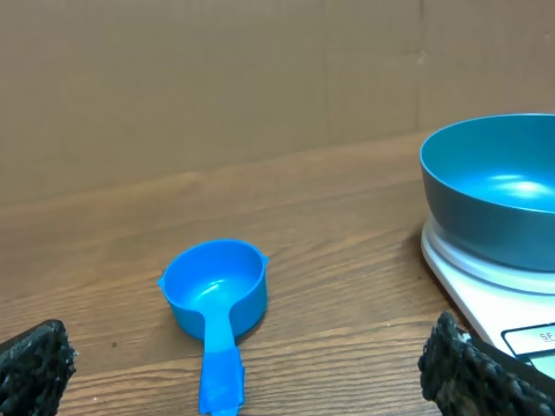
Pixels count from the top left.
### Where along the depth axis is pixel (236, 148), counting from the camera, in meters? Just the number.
0.614

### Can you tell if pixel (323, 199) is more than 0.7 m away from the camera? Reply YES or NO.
NO.

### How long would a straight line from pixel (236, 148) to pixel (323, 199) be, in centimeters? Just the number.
20.1

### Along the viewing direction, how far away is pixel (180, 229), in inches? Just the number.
18.2

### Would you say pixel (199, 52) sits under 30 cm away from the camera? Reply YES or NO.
NO.

